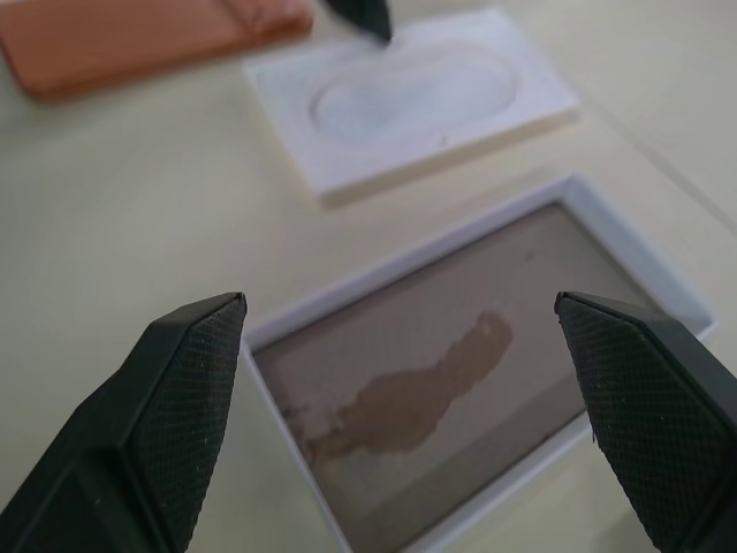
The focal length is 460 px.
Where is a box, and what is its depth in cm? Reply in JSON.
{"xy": [484, 356], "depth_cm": 17.0}
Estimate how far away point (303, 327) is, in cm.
16.9
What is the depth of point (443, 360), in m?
0.168
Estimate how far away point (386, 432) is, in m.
0.153
